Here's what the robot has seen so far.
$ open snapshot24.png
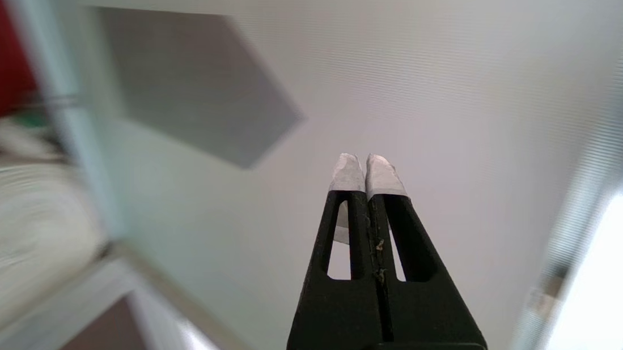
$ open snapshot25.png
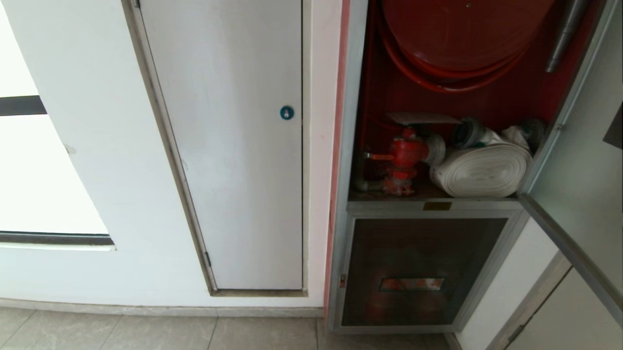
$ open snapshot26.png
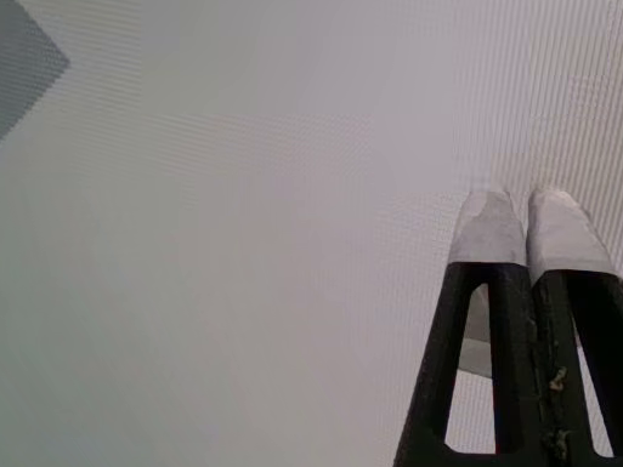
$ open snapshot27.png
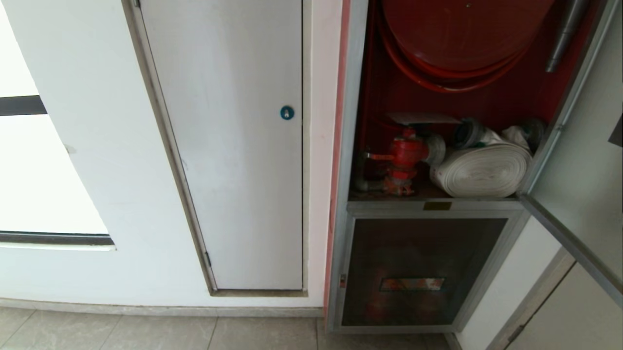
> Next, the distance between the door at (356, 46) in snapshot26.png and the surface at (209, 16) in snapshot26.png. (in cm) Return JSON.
{"estimate_cm": 3.8}
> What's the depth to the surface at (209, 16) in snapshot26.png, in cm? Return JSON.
{"estimate_cm": 19.5}
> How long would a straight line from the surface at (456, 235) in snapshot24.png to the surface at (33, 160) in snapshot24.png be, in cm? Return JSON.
{"estimate_cm": 56.8}
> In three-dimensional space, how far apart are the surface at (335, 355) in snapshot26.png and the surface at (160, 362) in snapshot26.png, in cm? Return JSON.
{"estimate_cm": 6.3}
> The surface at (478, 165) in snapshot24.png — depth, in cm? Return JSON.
{"estimate_cm": 23.2}
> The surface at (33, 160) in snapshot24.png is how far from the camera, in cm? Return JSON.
{"estimate_cm": 52.9}
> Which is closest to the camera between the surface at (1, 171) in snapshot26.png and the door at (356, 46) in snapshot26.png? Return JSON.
{"estimate": "door at (356, 46) in snapshot26.png"}
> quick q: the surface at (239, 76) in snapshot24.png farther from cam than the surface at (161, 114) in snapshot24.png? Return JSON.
{"estimate": false}
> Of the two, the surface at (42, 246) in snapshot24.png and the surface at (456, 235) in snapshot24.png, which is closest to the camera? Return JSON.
{"estimate": "surface at (456, 235) in snapshot24.png"}
